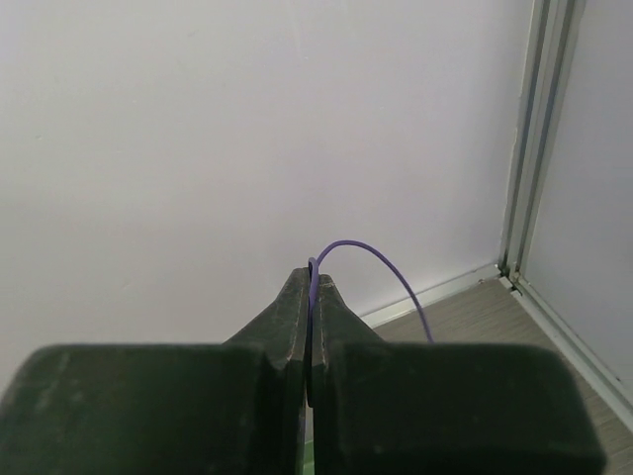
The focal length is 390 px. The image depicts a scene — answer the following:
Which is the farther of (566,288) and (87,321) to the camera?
(566,288)

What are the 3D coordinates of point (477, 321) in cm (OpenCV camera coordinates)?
(22.9, 12.1, 55.5)

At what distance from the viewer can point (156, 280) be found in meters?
0.462

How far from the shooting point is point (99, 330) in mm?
487

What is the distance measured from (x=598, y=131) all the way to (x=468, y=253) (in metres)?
0.259

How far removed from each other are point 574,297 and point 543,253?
69 millimetres

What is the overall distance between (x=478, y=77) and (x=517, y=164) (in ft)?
0.471

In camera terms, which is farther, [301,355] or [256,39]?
[256,39]

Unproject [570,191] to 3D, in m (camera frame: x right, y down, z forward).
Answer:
(0.295, -0.053, 0.450)

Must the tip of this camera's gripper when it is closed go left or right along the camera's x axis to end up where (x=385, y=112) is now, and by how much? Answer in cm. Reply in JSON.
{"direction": "right", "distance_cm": 7.3}

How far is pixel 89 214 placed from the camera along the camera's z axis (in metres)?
0.384

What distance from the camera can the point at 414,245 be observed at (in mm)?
552

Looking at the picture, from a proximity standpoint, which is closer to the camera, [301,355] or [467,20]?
[301,355]

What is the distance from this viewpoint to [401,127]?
0.420m

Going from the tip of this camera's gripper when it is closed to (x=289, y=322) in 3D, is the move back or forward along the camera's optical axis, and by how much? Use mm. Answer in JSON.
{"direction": "back", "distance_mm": 56}

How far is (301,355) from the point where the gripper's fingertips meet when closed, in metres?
0.074

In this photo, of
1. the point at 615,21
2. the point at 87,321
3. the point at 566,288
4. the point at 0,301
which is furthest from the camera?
the point at 566,288

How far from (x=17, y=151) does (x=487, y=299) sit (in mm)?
591

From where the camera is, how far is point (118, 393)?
32mm

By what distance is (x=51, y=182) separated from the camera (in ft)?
1.161

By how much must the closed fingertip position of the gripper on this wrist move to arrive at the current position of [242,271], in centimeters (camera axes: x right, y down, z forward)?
(-9.3, 2.6, 34.2)

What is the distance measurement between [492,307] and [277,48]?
456 millimetres

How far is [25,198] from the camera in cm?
35.6

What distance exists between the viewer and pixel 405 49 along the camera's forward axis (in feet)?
1.200

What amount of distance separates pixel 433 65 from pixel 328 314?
0.361 meters

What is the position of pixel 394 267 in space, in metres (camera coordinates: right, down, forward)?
(0.110, 0.045, 0.563)

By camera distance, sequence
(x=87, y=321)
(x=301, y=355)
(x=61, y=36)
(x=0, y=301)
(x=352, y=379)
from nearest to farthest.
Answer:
(x=352, y=379) < (x=301, y=355) < (x=61, y=36) < (x=0, y=301) < (x=87, y=321)
